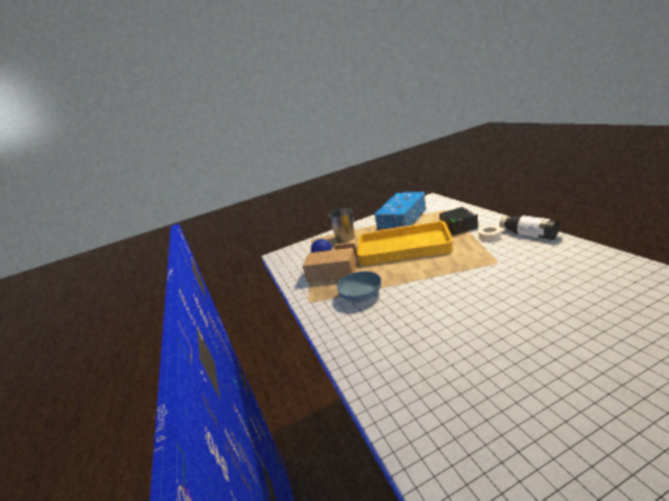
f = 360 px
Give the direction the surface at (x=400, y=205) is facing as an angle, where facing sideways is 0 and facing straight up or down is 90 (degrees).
89 deg
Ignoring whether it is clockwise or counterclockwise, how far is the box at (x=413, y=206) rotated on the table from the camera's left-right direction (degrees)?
59 deg
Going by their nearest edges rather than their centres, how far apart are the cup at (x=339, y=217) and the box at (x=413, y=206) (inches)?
2.4 in
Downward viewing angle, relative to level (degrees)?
25 deg
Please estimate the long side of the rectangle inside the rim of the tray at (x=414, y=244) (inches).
8.7 in
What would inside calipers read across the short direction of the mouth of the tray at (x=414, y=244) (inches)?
4.9 in
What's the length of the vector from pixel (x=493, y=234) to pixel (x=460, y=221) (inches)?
3.6 in
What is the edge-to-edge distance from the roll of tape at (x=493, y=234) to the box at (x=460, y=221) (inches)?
1.3 in
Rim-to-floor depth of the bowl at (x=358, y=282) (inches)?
1.0 in
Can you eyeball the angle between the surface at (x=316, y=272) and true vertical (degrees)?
1 deg
